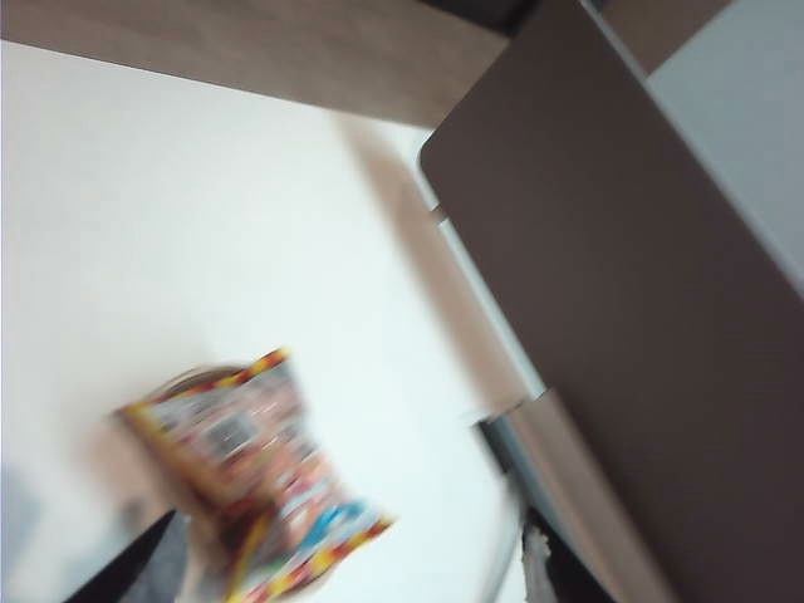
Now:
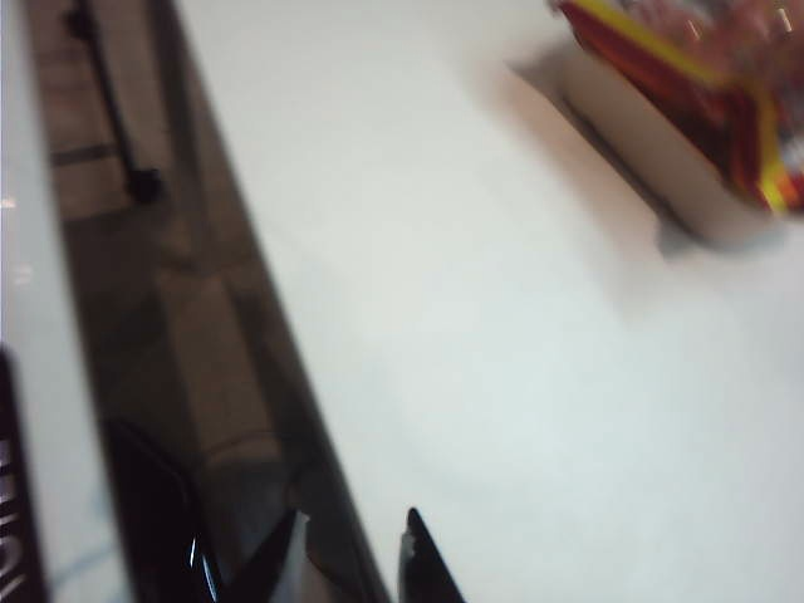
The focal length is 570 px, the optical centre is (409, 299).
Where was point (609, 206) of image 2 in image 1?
hidden
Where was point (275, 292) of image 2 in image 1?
out of view
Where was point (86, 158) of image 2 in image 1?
out of view
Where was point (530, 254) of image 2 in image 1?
out of view
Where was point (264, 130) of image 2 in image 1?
out of view
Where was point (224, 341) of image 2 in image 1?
out of view
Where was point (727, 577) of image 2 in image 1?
out of view
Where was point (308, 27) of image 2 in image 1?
out of view
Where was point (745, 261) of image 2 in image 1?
out of view
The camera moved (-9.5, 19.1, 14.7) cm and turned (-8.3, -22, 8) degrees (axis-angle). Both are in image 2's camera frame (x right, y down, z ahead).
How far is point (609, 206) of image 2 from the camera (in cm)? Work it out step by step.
In image 1: hidden, so can't triangulate
Depth by eye ~ 32.6 cm
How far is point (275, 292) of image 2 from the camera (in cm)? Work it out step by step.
In image 1: out of view, so can't triangulate
Depth by eye ~ 25.9 cm
